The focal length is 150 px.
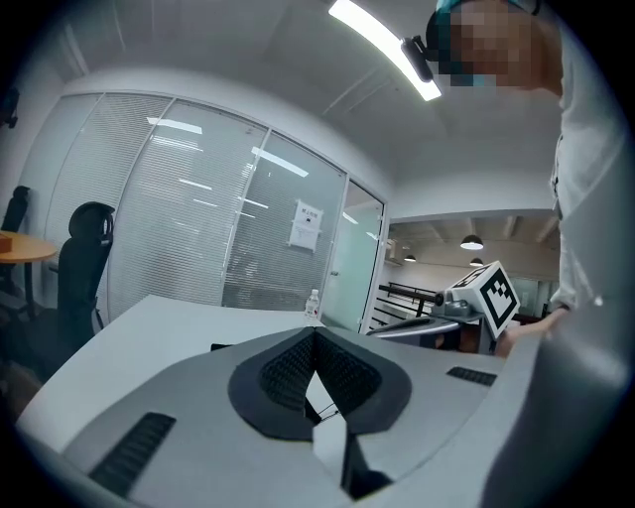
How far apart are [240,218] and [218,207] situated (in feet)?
0.688

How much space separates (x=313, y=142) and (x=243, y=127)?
81.0 cm

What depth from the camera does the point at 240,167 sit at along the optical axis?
1.176 metres

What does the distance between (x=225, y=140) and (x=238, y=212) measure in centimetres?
72.8

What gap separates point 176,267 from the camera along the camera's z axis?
0.952 metres

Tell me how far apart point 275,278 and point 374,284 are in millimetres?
1547

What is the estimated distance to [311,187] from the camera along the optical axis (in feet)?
5.161

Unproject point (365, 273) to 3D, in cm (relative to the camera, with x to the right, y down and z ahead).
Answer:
(80.8, 31.2, 228.2)

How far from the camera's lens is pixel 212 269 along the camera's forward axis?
43.98 inches

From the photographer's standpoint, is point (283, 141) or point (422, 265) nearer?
point (283, 141)

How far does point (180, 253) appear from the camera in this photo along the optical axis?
38.09 inches

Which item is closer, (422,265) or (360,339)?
(360,339)

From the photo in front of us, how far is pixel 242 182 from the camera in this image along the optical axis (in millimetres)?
1200

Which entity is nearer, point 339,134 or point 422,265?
point 339,134

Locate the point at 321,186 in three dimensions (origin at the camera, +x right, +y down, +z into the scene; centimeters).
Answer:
(8.7, -78.7, 164.7)

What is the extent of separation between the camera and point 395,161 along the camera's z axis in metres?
2.468

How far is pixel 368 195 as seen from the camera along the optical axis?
219.6 cm

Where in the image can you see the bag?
[220, 348]
